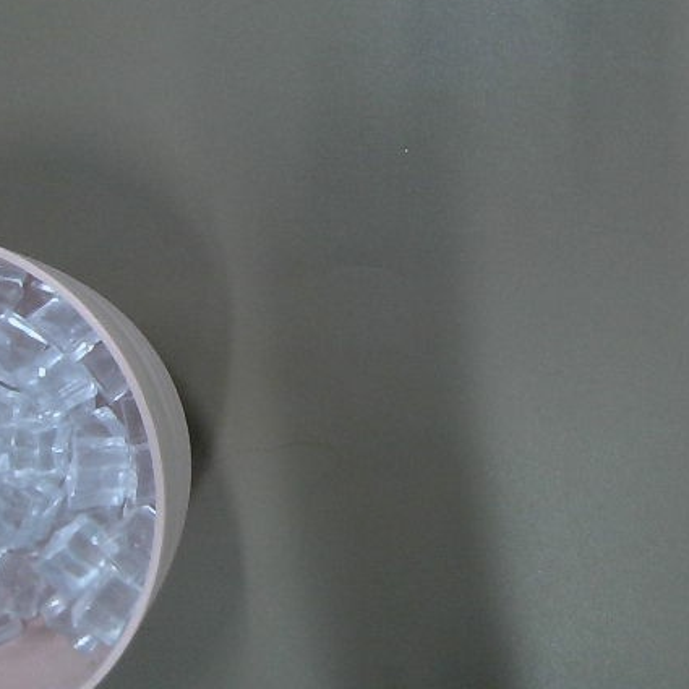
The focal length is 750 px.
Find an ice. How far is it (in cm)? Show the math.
Pixel: (64, 328)
Edges: (42, 307), (87, 351)
Size in pixels = √((87 − 42)² + (351 − 307)²) = 63 px
True size ≈ 2.5 cm
Depth = focal length × true size / size in pixels = 750 × 2.5 / 63 = 29.8 cm
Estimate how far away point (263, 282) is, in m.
0.368
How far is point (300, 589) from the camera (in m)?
0.371
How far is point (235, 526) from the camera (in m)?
0.374
